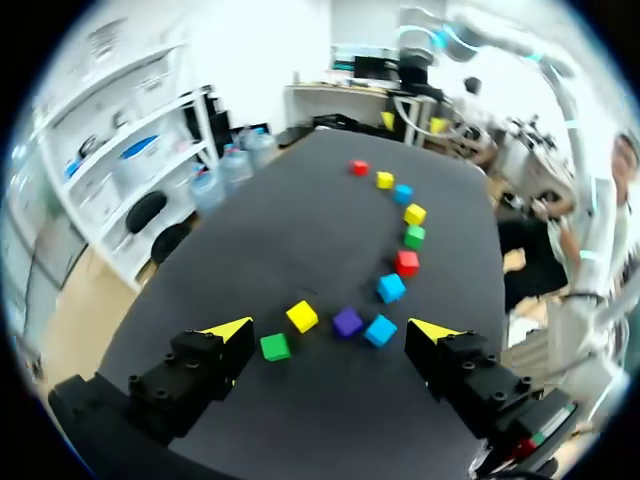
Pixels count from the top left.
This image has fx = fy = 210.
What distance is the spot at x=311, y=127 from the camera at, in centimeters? Somewhere near 263.9 cm.
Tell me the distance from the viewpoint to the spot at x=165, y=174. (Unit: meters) Close to 1.067 m.
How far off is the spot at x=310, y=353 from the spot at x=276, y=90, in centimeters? About 298.7 cm, straight-line.
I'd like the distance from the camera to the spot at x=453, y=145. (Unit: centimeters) Its depth is about 174.3 cm.
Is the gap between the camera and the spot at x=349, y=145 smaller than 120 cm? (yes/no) yes
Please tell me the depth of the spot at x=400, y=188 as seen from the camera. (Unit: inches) It's roughly 18.0 in from the lens.
